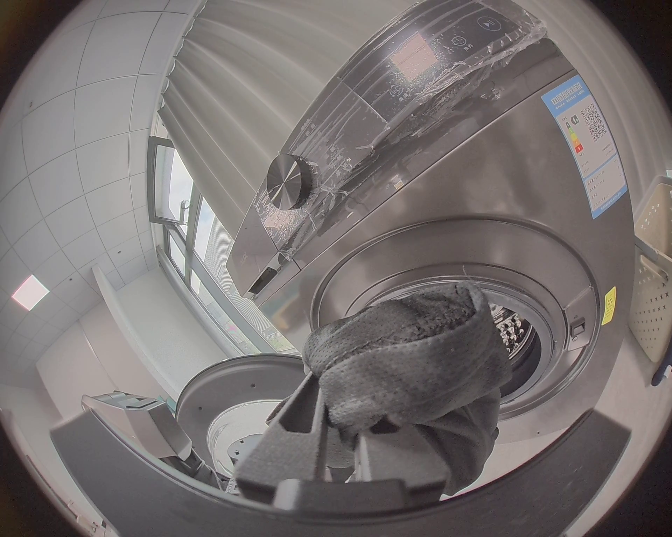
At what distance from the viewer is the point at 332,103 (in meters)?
0.13

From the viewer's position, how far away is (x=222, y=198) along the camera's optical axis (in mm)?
1024

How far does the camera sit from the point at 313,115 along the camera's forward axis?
0.14 meters

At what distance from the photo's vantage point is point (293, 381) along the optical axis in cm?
29.6

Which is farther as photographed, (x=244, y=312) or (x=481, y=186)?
(x=244, y=312)

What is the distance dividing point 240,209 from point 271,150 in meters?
0.43

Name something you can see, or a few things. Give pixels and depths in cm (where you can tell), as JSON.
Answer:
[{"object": "perforated basket wall", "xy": [655, 265]}, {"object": "dial", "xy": [287, 182], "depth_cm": 17.2}]

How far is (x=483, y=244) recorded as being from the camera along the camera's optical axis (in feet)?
0.45

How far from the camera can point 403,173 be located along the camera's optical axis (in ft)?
0.45

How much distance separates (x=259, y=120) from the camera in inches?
26.20

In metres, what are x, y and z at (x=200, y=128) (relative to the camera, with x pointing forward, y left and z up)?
(0.830, 0.902, 0.923)

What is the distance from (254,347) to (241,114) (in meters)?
2.95

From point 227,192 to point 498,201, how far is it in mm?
1255

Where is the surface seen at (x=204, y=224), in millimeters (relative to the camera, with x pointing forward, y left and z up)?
(1811, 1547, 513)

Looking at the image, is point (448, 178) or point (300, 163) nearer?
point (448, 178)

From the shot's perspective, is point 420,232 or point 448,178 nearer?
point 448,178

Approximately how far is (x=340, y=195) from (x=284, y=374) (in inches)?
12.21

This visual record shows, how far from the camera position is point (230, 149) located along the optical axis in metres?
0.81
